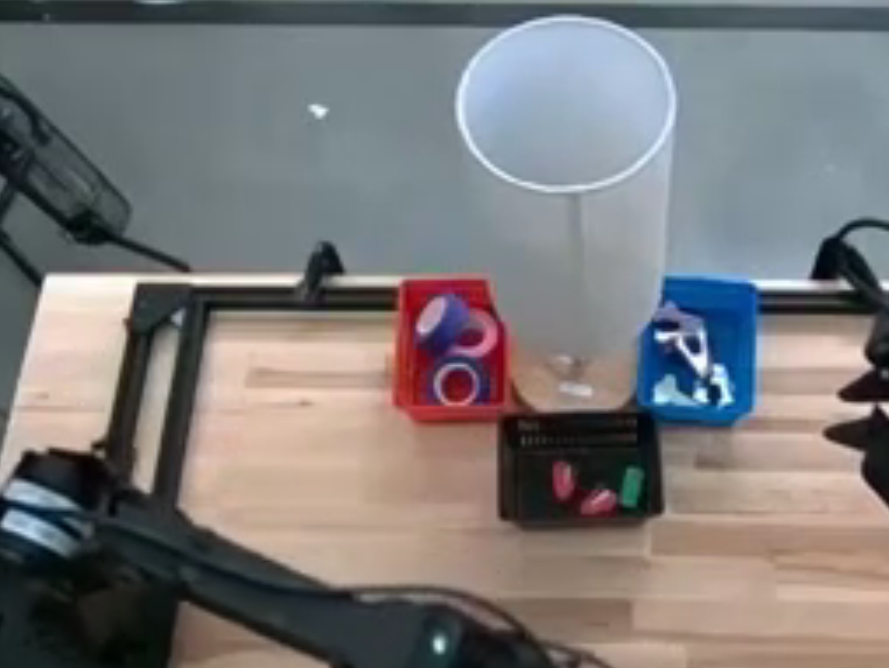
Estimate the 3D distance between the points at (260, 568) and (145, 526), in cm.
7.0
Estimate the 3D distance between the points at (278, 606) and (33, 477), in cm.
17.2
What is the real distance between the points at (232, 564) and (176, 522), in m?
0.040
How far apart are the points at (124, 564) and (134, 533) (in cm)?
1.9
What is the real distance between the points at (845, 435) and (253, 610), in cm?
46.9
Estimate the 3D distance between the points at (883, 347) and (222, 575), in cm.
46.6
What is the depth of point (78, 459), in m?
0.689
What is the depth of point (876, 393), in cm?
90.1
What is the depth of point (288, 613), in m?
0.670
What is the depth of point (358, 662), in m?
0.675
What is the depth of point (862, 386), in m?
0.900
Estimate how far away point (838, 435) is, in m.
0.885
